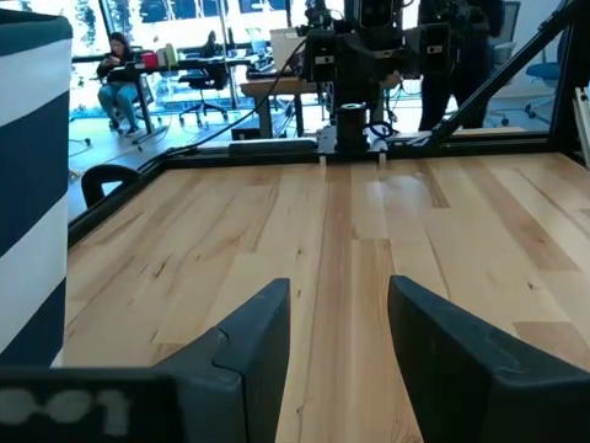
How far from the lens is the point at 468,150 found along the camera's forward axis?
2.318 ft

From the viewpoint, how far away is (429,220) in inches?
19.61

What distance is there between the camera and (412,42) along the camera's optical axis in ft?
1.683

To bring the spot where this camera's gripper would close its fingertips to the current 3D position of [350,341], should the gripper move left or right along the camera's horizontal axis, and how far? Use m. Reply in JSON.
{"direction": "right", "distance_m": 0.032}

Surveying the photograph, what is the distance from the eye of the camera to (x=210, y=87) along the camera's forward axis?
4.465 metres

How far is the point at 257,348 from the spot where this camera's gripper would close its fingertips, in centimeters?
4.7

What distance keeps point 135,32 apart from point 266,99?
3.005 metres

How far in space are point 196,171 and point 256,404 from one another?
73.4 centimetres

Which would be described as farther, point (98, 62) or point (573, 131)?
point (98, 62)

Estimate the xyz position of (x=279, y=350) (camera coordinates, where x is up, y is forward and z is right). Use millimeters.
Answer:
(-27, 84, -3)

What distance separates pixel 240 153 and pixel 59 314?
54.0 cm

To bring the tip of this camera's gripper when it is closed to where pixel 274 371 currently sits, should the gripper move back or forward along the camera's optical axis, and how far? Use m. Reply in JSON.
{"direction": "back", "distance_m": 0.031}

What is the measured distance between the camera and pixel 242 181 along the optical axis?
68.9cm

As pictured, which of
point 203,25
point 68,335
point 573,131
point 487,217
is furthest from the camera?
point 203,25

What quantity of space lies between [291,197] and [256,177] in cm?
12.2

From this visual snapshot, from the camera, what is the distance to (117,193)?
2.146 feet

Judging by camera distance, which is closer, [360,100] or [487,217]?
[487,217]

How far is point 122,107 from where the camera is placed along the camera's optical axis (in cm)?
450.0

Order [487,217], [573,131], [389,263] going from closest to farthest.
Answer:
[389,263]
[487,217]
[573,131]

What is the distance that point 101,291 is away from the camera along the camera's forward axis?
1.386 feet

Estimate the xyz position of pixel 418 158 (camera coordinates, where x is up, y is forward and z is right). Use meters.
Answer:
(0.115, 0.722, 0.226)

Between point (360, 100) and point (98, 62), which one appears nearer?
point (360, 100)

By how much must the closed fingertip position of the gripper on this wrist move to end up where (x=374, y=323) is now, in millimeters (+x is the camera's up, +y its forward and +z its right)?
(-67, 230, 55)

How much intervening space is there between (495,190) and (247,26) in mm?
4162

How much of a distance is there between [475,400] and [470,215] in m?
0.478

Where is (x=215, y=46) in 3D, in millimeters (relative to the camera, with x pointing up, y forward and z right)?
(1862, 4259, -840)

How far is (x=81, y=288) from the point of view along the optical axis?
1.415ft
